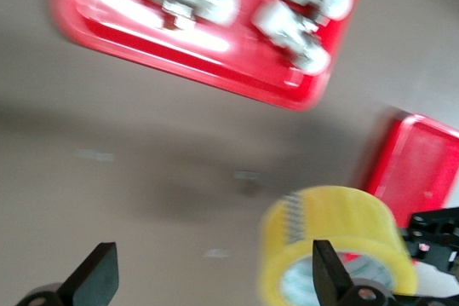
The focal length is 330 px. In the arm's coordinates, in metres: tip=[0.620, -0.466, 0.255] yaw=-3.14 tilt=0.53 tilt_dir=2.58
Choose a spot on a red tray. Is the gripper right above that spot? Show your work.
Red tray: at (107, 20)
Where the gripper would land: (129, 108)
Offset right in the picture: about -0.010 m
Offset up in the picture: about 0.098 m
Picture right, in the arm's axes = (cos(yaw), sin(yaw)) = (cos(-3.14), sin(-3.14)) = (-1.000, -0.002)
Picture up, in the arm's axes = (-sin(yaw), cos(yaw)) = (0.002, -1.000)
Move = offset right * picture right + offset up * picture up = -0.010 * (-1.000, -0.002) + 0.098 * (0.002, -1.000) = (0.010, -0.098) m
Target = tip + move = (0.620, -0.466) + (0.010, -0.098) = (0.630, -0.564) m
Length of the move = sqrt(0.010^2 + (-0.098)^2) = 0.099 m
Lined up (within 0.02 m)? 0.099 >= 0.02, so no
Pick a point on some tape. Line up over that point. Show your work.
Tape: at (343, 216)
Where the gripper would land: (129, 108)
Offset right in the picture: about 0.119 m
Offset up in the picture: about -0.044 m
Picture right, in the arm's axes = (cos(yaw), sin(yaw)) = (cos(-3.14), sin(-3.14)) = (-1.000, -0.002)
Picture up, in the arm's axes = (-sin(yaw), cos(yaw)) = (0.002, -1.000)
Move = offset right * picture right + offset up * picture up = 0.119 * (-1.000, -0.002) + (-0.044) * (0.002, -1.000) = (-0.119, 0.044) m
Target = tip + move = (0.620, -0.466) + (-0.119, 0.044) = (0.501, -0.422) m
Length of the move = sqrt((-0.119)^2 + 0.044^2) = 0.127 m
Lined up to begin with (within 0.02 m)? 0.127 >= 0.02, so no
